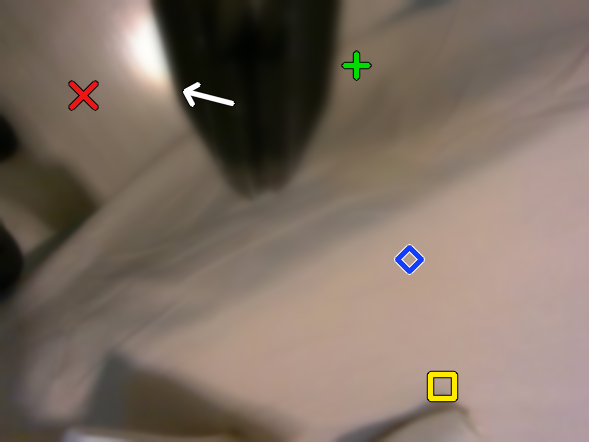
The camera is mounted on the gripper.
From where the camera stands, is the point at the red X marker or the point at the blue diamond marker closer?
The point at the blue diamond marker.

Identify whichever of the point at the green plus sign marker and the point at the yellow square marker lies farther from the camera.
The point at the green plus sign marker.

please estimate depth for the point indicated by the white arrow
6.9 cm.

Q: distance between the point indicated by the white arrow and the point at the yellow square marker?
28.2 cm.

